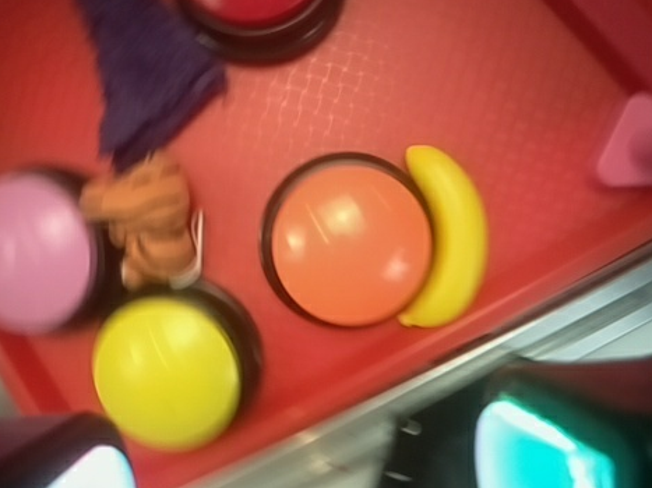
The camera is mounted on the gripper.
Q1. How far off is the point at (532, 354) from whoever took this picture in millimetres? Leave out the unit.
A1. 228

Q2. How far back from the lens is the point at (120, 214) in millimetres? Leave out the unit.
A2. 196

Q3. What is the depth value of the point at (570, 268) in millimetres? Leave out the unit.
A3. 229

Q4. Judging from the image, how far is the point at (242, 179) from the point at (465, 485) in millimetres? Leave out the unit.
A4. 186

